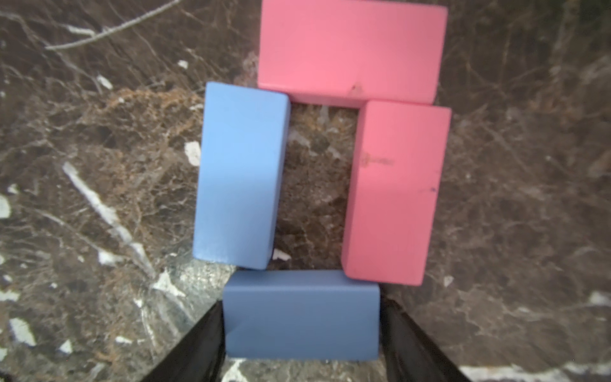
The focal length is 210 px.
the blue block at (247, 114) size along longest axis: 60mm.
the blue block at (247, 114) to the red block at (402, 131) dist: 54mm.
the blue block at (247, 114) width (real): 30mm.
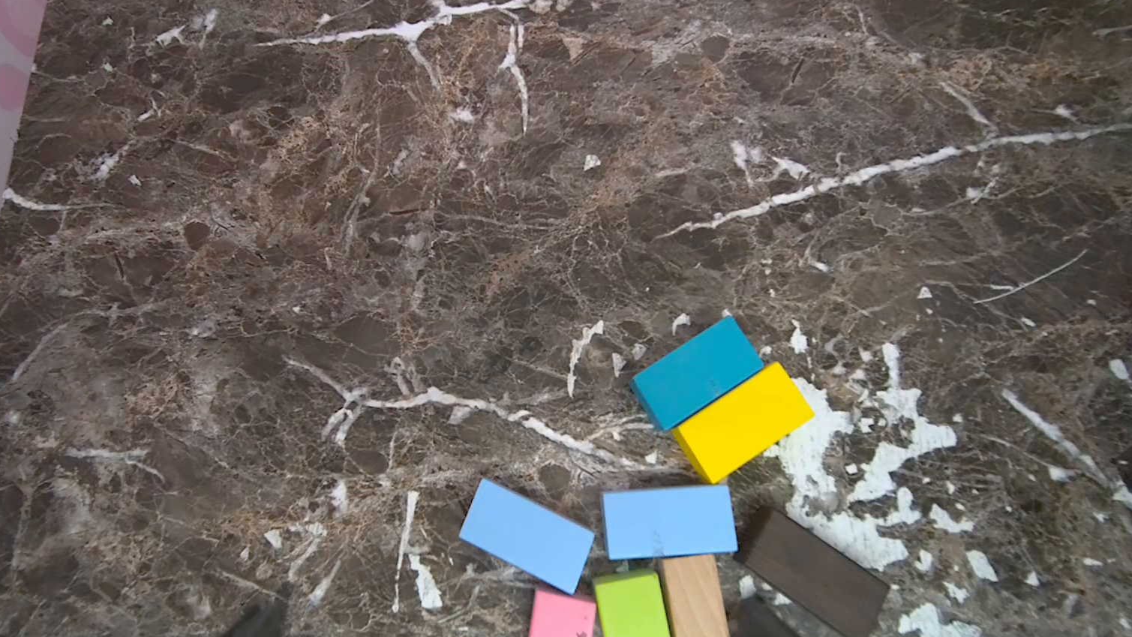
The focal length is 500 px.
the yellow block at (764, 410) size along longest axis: 63mm.
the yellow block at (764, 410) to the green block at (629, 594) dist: 106mm.
